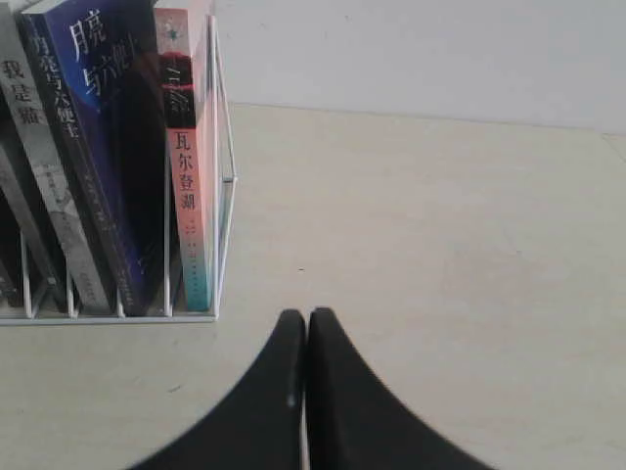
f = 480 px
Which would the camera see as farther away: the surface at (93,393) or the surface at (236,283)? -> surface at (236,283)
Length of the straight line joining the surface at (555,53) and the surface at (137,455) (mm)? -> 612
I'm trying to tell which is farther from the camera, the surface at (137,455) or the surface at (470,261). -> surface at (470,261)
